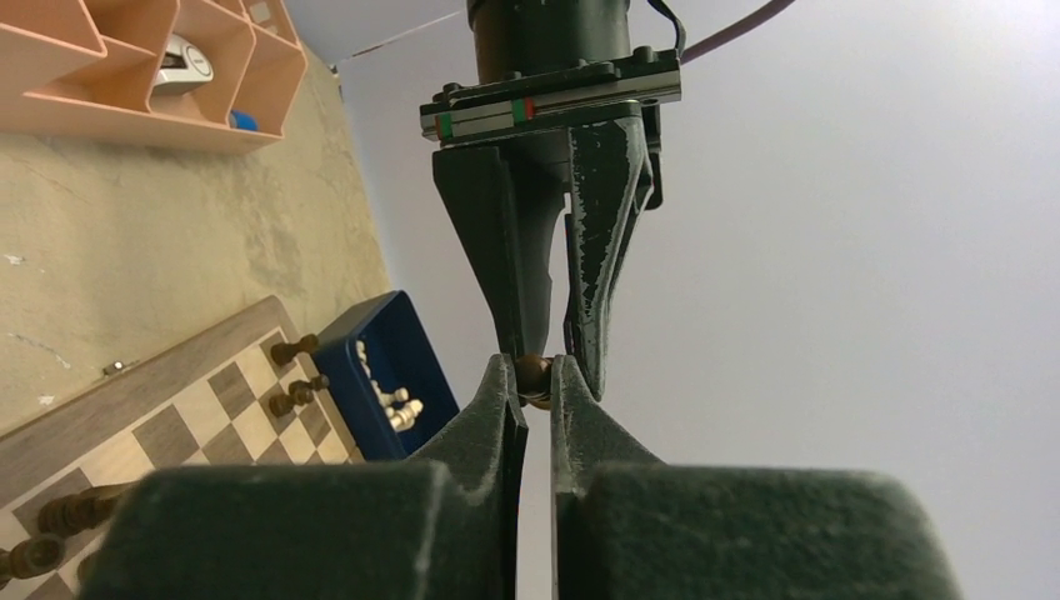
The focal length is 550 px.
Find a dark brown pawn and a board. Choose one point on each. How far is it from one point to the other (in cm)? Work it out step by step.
Dark brown pawn: at (285, 350), depth ~ 39.3 cm
Board: at (174, 413), depth ~ 29.3 cm
Difference in the image plane ~ 3.0 cm
Depth difference = 39.3 - 29.3 = 10.0 cm
Total distance = sqrt(difference in the image plane**2 + depth difference**2) = sqrt(3.0**2 + 10.0**2) = 10.4 cm
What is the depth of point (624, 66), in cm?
15.5
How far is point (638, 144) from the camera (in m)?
0.15
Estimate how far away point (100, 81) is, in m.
0.31
